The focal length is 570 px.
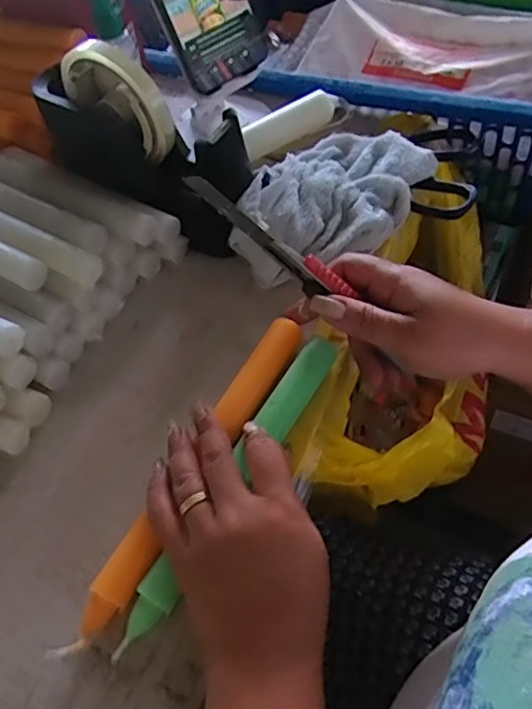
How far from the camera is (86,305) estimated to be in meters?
0.407

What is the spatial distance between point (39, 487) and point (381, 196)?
0.323 meters

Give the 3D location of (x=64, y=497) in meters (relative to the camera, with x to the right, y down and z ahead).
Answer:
(-0.129, 0.091, 0.363)

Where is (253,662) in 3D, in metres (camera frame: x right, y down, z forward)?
(-0.006, 0.142, 0.261)

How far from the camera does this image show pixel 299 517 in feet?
0.923

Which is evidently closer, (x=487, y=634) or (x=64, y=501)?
(x=487, y=634)

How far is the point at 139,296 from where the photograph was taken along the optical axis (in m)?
0.441

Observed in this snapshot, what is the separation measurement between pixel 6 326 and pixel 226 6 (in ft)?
0.991

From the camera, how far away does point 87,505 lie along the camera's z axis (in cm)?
35.9

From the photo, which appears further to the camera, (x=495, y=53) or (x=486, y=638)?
(x=495, y=53)

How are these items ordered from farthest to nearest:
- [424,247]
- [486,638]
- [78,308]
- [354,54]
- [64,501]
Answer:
1. [354,54]
2. [424,247]
3. [78,308]
4. [64,501]
5. [486,638]

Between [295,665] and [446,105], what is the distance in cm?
44.9

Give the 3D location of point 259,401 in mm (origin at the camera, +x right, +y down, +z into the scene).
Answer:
(-4, 29, 359)

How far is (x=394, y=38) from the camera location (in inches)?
23.78

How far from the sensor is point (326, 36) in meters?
0.618

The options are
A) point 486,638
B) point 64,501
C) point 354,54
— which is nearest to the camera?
point 486,638

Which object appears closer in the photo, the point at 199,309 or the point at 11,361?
the point at 11,361

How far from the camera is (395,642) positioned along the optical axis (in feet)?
1.341

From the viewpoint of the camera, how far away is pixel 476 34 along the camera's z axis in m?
0.591

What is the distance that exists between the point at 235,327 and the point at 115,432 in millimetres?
112

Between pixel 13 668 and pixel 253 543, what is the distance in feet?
0.518

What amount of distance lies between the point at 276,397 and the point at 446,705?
0.185 meters

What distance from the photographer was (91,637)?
30.2 cm
